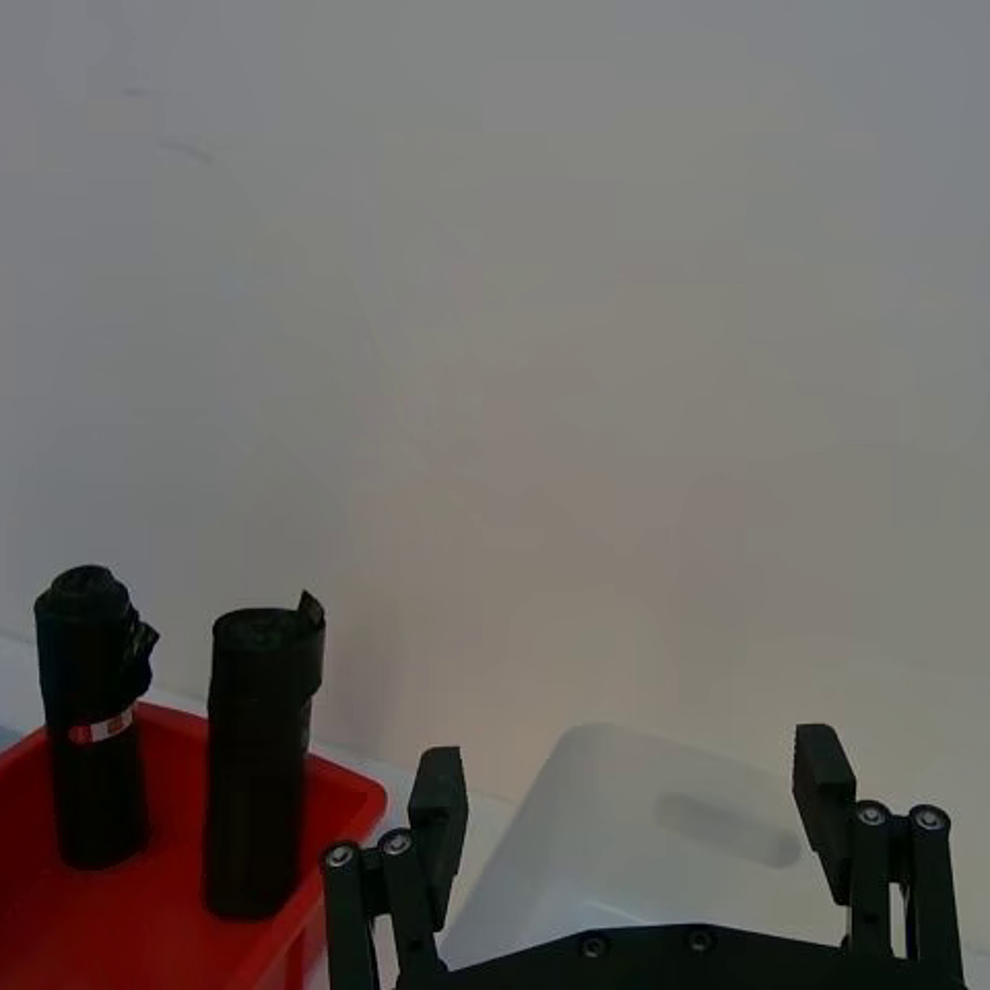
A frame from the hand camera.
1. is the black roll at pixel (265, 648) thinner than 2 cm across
No
